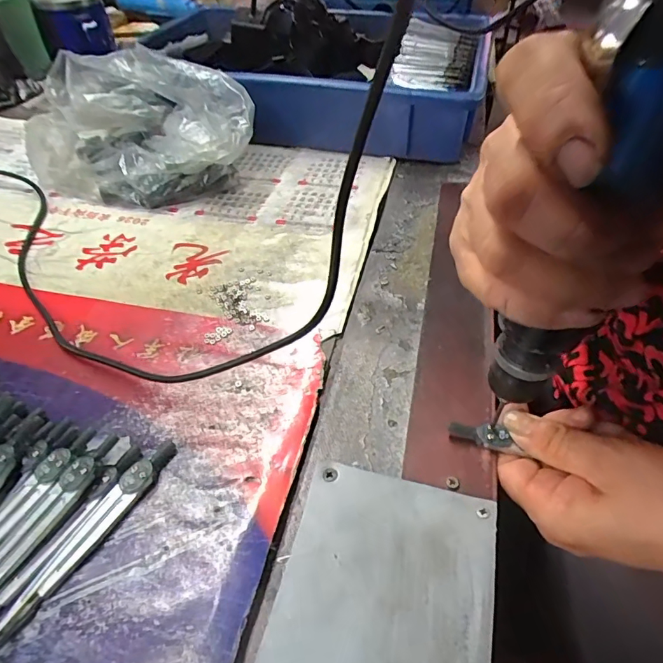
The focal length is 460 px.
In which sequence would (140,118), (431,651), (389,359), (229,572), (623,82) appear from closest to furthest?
(623,82) → (431,651) → (229,572) → (389,359) → (140,118)

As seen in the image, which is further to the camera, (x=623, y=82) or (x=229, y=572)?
(x=229, y=572)

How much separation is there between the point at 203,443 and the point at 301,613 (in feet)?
0.359

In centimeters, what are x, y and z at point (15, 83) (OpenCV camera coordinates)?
(-41.8, -32.9, 61.2)

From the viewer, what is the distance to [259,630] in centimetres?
21.0

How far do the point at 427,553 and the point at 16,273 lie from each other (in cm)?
38.1

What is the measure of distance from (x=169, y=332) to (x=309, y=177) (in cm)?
23.8

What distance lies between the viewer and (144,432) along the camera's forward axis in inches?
11.02

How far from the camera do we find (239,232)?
0.417 m

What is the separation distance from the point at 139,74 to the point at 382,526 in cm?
47.5

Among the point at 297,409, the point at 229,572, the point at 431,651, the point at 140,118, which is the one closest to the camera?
the point at 431,651

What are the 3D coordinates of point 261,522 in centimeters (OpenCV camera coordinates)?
(-3.6, 9.8, 23.8)

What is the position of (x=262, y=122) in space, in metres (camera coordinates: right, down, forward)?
(-0.072, -0.219, 0.484)

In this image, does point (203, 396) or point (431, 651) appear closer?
point (431, 651)

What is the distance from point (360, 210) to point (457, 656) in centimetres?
34.2

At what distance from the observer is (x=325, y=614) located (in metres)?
0.204

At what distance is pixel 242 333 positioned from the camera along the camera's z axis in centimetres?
33.1

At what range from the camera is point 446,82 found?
58.4 cm

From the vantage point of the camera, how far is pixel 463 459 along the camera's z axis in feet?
0.854

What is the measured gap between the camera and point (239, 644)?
0.656 ft

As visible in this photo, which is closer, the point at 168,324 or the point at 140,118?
the point at 168,324

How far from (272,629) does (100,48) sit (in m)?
0.687

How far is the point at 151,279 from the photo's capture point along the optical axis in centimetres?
37.8
